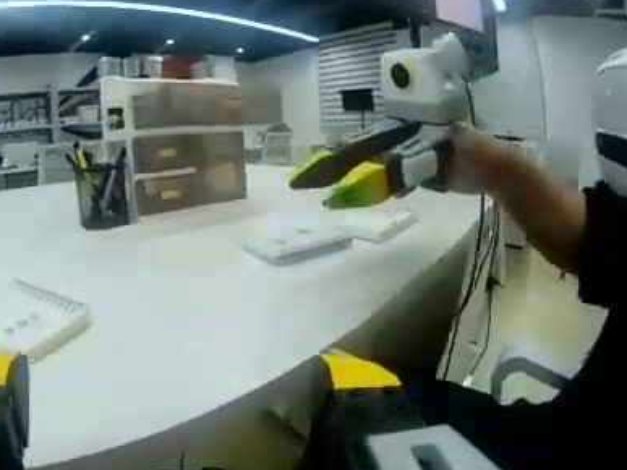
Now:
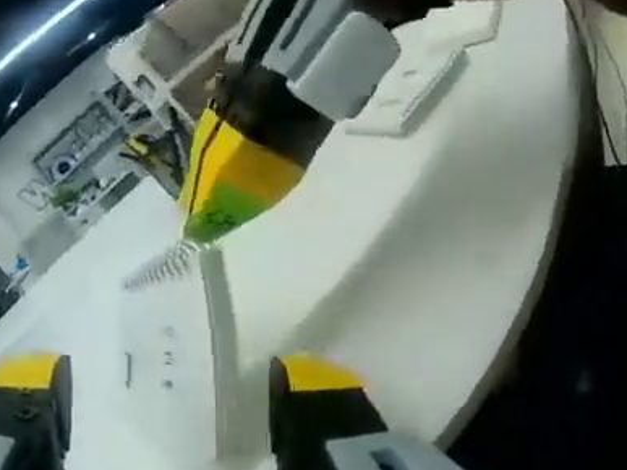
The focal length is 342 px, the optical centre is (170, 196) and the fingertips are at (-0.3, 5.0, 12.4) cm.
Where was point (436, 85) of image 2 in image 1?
[314, 247]
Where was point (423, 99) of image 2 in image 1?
[299, 251]
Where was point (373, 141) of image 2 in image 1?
[251, 258]
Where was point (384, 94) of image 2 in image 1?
[277, 234]
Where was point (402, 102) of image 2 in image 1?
[284, 245]
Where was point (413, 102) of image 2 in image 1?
[290, 249]
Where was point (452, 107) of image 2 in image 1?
[317, 266]
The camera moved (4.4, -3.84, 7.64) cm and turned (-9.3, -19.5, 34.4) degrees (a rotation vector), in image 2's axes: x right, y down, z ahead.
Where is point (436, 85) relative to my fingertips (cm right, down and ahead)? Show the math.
Same point in image 1: (314, 247)
Lens distortion: too large to triangulate
Estimated depth: about 19.1 cm
Right of the camera: about 20.2 cm
Down from the camera: about -8.4 cm
From the fingertips = (right, down, depth) - fingertips = (20.2, -8.4, 19.1) - (-0.3, 5.0, 12.4) = (20.5, -13.4, 6.7) cm
Between the fingers? no
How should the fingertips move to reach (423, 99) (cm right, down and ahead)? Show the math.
Same point in image 1: (299, 251)
Lens distortion: too large to triangulate
Estimated depth: about 19.0 cm
Right of the camera: about 18.3 cm
Down from the camera: about -7.0 cm
From the fingertips = (right, down, depth) - fingertips = (18.3, -7.0, 19.0) - (-0.3, 5.0, 12.4) = (18.6, -12.0, 6.6) cm
Between the fingers? no
